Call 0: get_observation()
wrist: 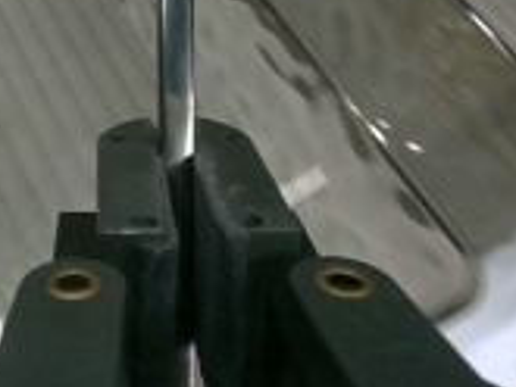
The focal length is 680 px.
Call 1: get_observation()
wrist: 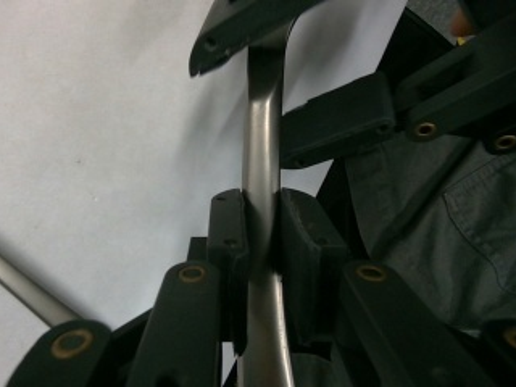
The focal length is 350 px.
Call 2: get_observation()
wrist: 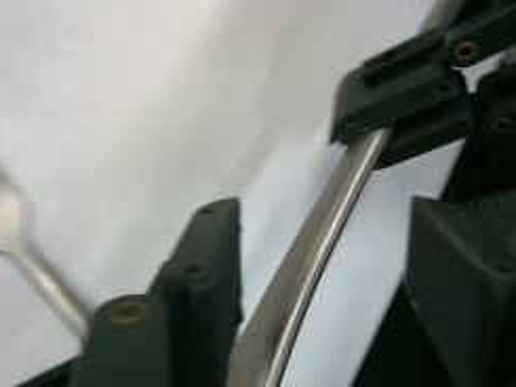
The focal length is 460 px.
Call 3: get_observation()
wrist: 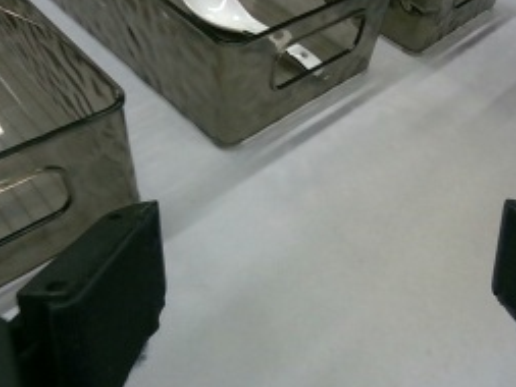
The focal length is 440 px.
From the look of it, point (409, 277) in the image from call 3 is 23.0 centimeters from the camera.
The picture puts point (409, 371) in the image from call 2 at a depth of 23.3 centimeters.
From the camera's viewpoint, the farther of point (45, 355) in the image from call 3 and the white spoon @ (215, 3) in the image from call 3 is the white spoon @ (215, 3) in the image from call 3.
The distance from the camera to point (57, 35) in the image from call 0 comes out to 25.6 centimeters.
